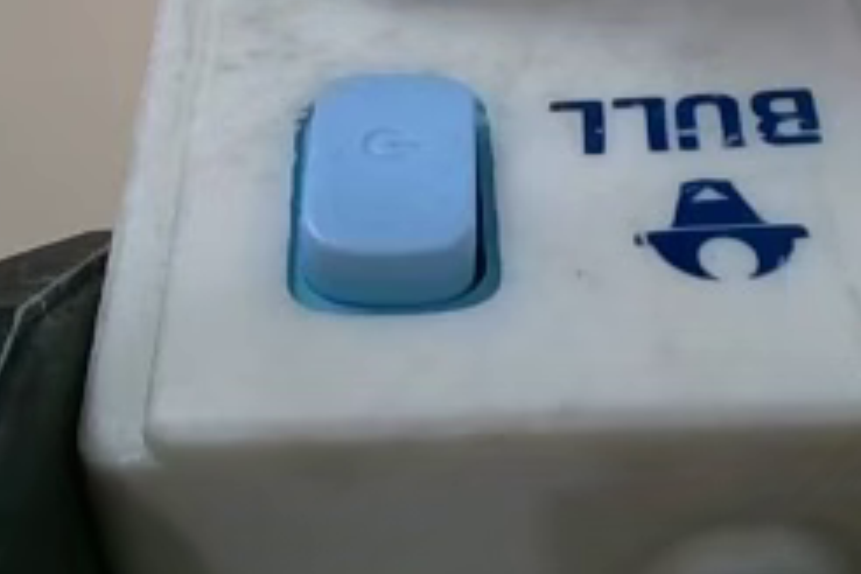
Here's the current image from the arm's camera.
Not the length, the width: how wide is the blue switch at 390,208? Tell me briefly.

Close to 1.0 cm.

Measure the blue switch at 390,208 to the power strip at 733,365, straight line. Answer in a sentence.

They're about 2.1 cm apart.

